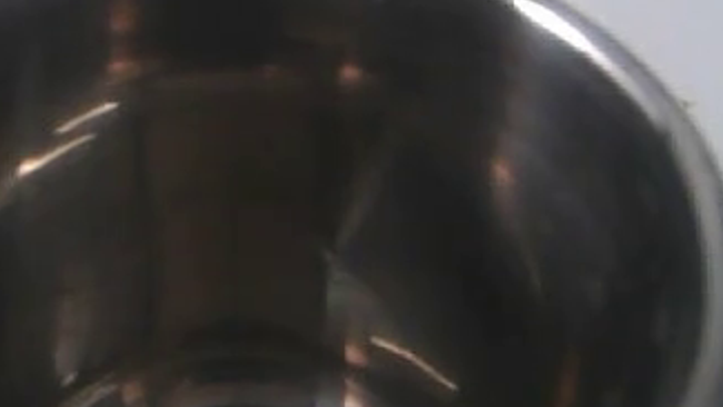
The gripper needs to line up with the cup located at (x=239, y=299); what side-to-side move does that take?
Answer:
Left: 1 mm
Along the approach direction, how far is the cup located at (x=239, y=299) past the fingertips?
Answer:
9 mm
